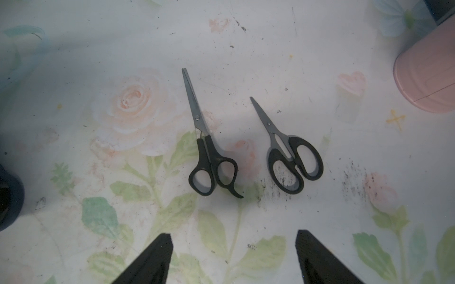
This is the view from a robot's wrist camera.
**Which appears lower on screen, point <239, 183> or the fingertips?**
the fingertips

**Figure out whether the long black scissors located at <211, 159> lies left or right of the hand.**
left

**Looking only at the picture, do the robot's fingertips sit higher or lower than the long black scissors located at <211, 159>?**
lower

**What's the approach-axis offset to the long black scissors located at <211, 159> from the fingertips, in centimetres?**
approx. 9.3 cm

